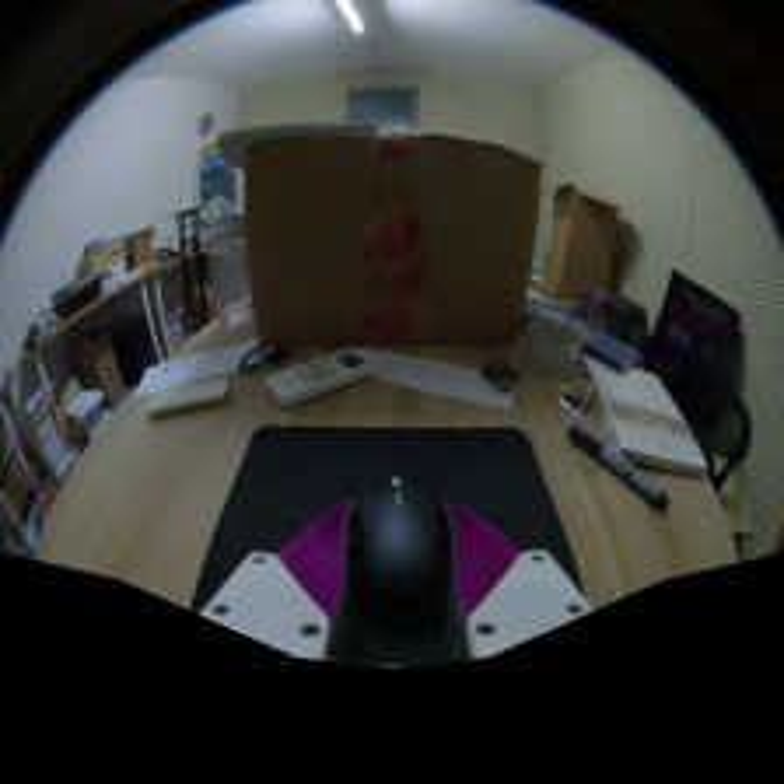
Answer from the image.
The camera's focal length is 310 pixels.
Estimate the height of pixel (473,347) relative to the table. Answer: 0.0 inches
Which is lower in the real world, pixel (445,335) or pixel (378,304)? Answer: pixel (445,335)
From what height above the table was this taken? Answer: 7.7 inches
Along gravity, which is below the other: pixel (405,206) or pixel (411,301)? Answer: pixel (411,301)
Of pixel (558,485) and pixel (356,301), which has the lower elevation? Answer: pixel (558,485)
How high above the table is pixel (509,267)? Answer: 5.0 inches
